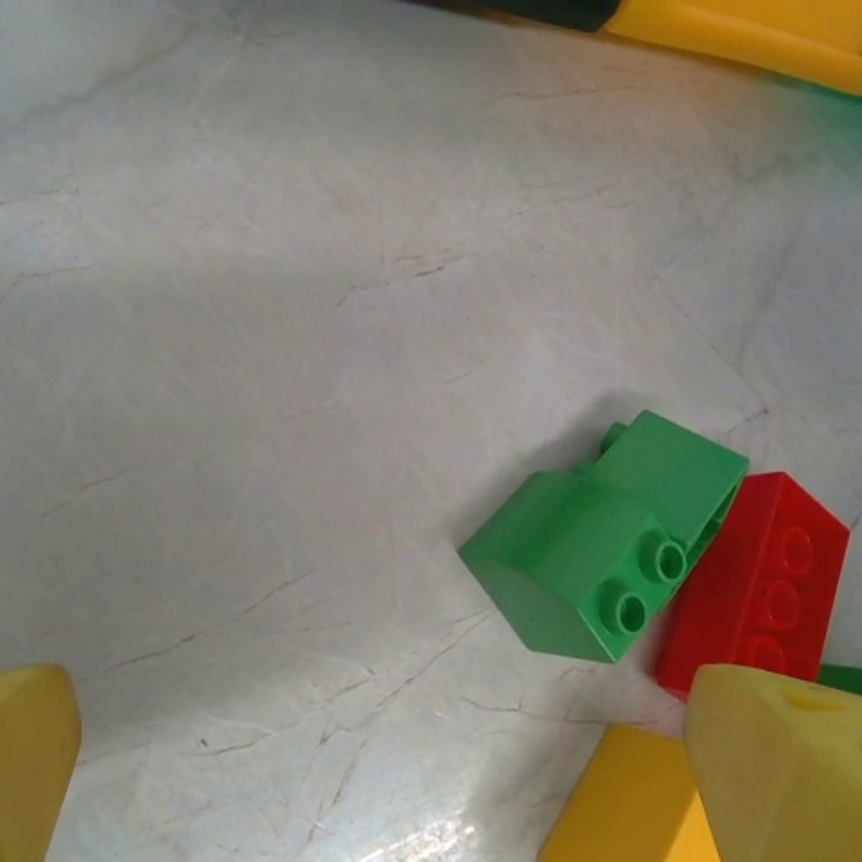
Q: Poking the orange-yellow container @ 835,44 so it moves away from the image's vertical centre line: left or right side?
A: Left
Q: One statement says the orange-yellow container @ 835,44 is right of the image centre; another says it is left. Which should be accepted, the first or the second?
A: The first
